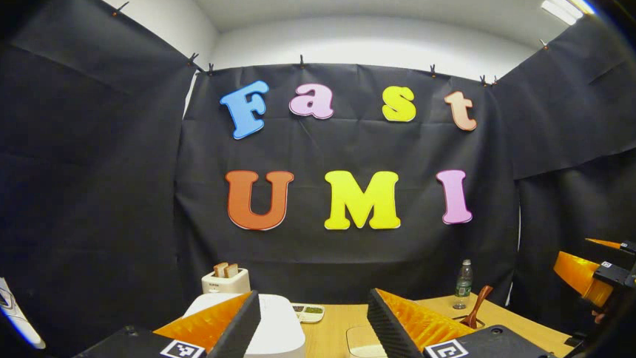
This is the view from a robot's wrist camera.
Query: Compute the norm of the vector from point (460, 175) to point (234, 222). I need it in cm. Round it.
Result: 104
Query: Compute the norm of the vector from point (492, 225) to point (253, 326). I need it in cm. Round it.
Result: 113
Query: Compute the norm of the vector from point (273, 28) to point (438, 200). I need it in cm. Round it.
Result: 200
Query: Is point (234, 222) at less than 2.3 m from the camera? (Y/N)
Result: Y
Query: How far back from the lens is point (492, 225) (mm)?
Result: 849
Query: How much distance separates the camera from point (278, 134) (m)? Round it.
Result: 1.05
